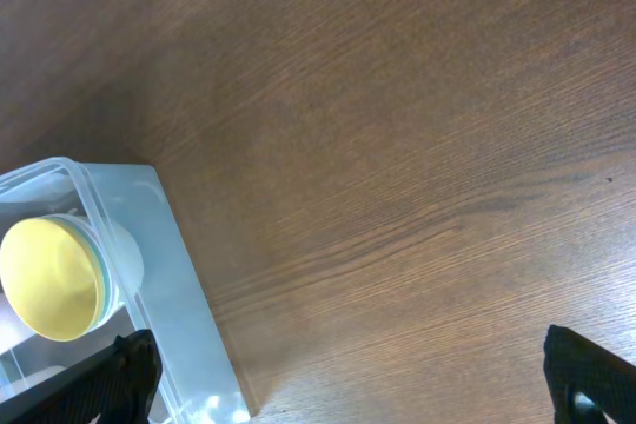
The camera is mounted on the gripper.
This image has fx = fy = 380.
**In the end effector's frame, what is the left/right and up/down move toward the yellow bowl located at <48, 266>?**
It's 27.8cm left and 12.5cm down.

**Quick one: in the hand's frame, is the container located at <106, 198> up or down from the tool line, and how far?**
It's 4.8cm down in the gripper's frame.

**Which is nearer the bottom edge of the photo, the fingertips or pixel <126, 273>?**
The fingertips are nearer the bottom of the photo than pixel <126, 273>.

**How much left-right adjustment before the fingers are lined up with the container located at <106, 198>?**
Should be 19.3cm left.

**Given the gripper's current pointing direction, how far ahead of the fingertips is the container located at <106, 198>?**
About 21.1cm.

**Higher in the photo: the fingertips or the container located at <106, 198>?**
The container located at <106, 198> is higher in the photo.

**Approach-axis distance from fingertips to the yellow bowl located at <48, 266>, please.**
About 22.8cm along the axis.

